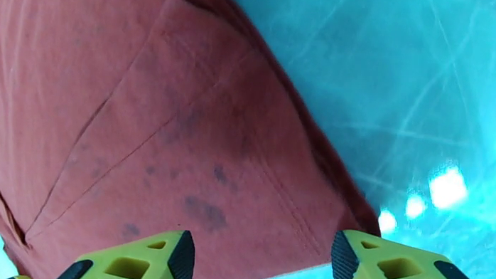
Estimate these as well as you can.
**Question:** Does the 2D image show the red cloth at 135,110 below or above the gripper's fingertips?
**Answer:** Above

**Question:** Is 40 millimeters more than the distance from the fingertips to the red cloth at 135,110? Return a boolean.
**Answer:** False

